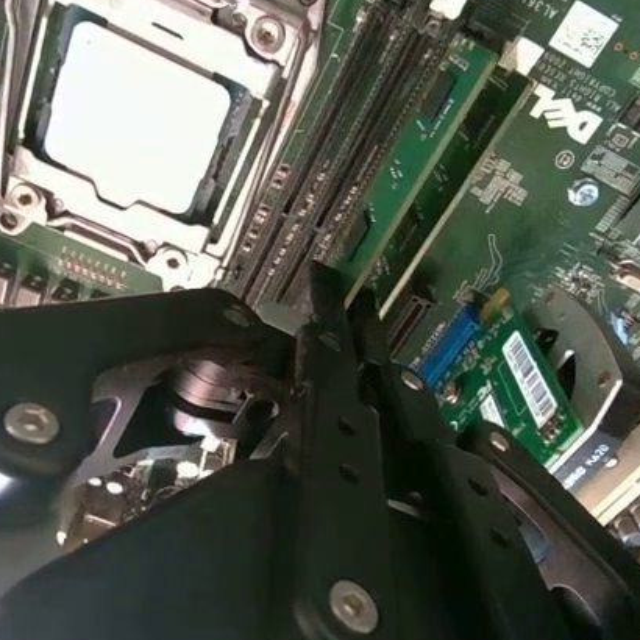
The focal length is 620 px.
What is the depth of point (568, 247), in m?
0.18
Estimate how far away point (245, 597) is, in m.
0.07
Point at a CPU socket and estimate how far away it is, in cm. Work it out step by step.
Position in the image: (158, 80)
Edge pixels: (1, 106), (286, 135)
Size in the image = sqrt((286 - 1)**2 + (135 - 106)**2) = 286 px
Actual size ~ 7.8 cm
Distance = focal length * actual size / size in the image = 620 * 7.8 / 286 = 16.9 cm
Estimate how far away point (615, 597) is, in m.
0.09
